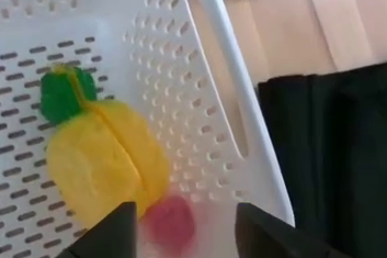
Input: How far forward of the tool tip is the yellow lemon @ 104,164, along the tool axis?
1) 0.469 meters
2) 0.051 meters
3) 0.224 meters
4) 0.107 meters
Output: 2
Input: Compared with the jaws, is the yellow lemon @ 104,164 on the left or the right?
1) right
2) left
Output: 2
